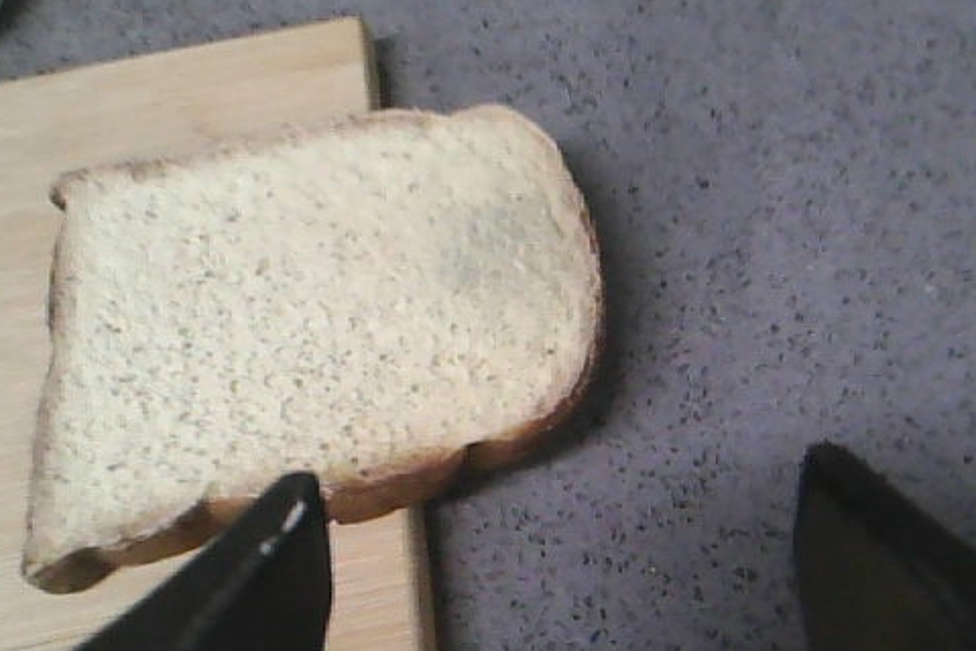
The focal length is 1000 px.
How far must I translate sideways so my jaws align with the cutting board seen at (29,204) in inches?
About 6.2 in left, I think.
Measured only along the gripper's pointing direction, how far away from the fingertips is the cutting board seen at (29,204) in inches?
Roughly 7.3 in.
